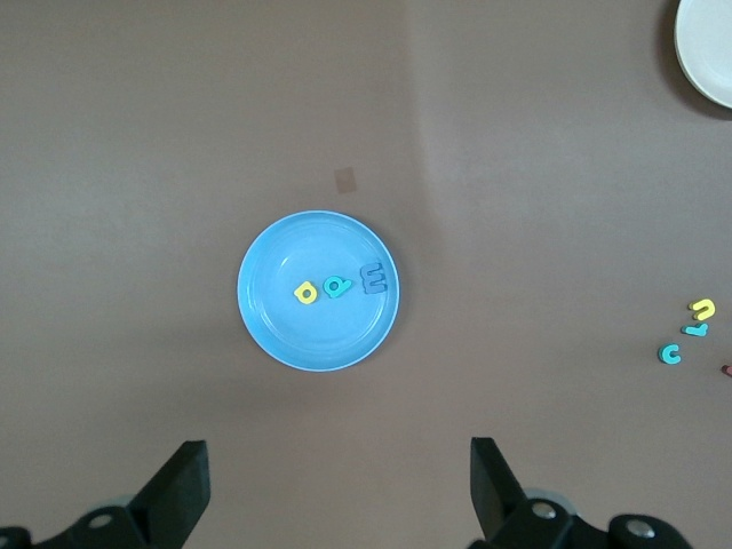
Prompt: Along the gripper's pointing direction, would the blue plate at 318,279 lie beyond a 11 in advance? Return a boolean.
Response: true

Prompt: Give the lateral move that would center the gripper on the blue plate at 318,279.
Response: 2.1 in left

